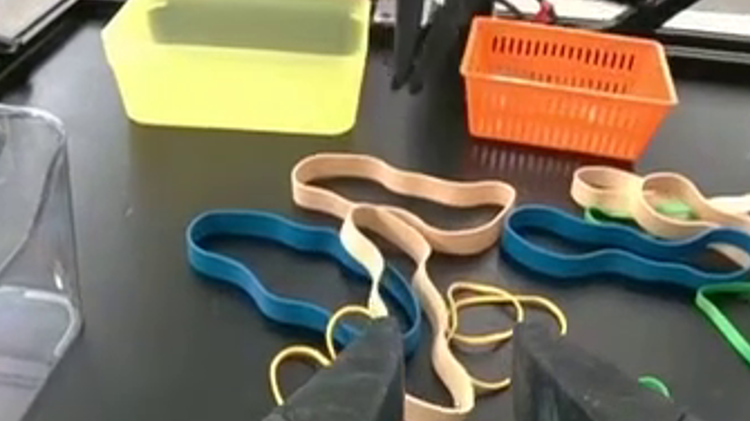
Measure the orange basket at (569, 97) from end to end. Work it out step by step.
True span ≈ 14.7 cm
Endpoints: (462, 73), (673, 105)
Span in pixels = √((673 − 462)² + (105 − 73)²) = 213 px
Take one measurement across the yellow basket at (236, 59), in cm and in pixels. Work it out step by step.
True span ≈ 17.8 cm
Endpoints: (107, 49), (364, 65)
Span in pixels = √((364 − 107)² + (65 − 49)²) = 257 px
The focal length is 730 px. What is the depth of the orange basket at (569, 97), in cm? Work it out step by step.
Distance = focal length × true span ÷ span in pixels = 730 × 14.7 ÷ 213 = 50.4 cm
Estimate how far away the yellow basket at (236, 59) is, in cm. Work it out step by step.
Distance = focal length × true span ÷ span in pixels = 730 × 17.8 ÷ 257 = 50.6 cm
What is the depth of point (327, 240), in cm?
43.0
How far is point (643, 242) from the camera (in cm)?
44.7
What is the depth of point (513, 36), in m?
0.604
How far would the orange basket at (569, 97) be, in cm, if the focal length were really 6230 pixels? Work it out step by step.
Distance = focal length × true span ÷ span in pixels = 6230 × 14.7 ÷ 213 = 430.0 cm
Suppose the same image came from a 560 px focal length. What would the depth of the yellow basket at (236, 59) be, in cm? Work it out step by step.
Distance = focal length × true span ÷ span in pixels = 560 × 17.8 ÷ 257 = 38.8 cm
